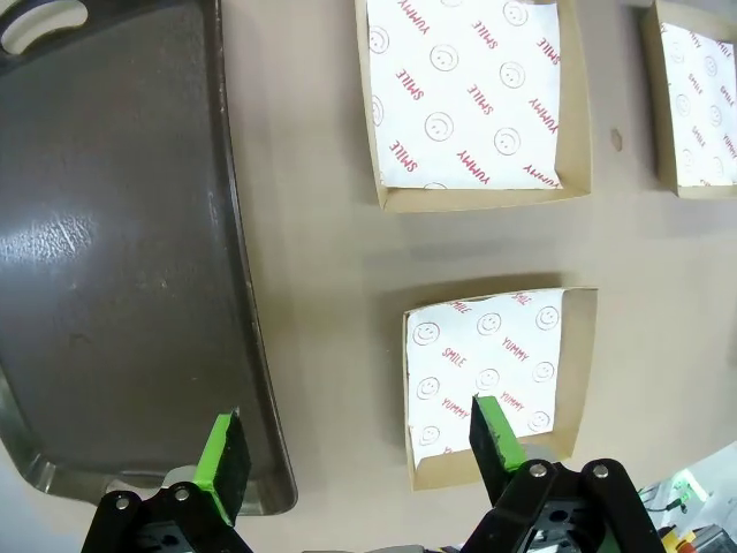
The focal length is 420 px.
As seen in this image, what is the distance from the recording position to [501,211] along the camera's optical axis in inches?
9.96

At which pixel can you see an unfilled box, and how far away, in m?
(496,380), 0.288 m

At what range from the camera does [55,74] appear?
7.97 inches

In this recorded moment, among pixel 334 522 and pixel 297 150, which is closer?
pixel 297 150

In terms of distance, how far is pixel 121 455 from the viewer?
0.286 m

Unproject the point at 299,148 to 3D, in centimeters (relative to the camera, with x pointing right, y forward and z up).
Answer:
(-4.0, 23.5, 7.9)

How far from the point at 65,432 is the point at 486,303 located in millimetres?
362

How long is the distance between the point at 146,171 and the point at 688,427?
53.5 cm

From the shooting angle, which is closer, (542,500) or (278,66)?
(542,500)

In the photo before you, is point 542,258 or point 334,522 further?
point 334,522

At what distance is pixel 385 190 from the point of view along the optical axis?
0.235m

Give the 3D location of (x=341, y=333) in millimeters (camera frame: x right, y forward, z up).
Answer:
(-17, 270, -33)

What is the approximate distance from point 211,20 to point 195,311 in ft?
0.604

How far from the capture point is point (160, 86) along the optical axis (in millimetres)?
214

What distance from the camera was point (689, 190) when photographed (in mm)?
246

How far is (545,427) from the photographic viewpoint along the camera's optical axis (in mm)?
305

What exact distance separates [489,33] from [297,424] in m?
0.294

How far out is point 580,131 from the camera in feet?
0.723
